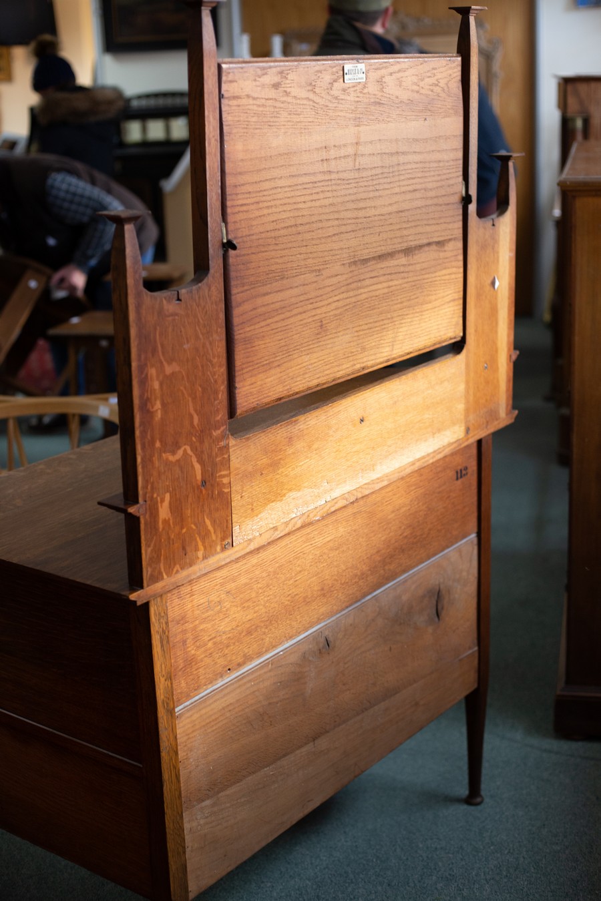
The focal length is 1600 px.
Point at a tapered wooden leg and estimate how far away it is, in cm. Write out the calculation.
Location: (484, 630)
Edges: (473, 805), (489, 435)
Apparent size = sqrt((489 - 473)^2 + (805 - 435)^2) = 370 px
Physical size ≈ 80.5 cm
Distance = focal length * physical size / apparent size = 1600 * 80.5 / 370 = 348.1 cm
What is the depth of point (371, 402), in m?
2.926
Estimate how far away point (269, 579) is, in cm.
284.0
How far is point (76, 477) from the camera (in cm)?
314.8
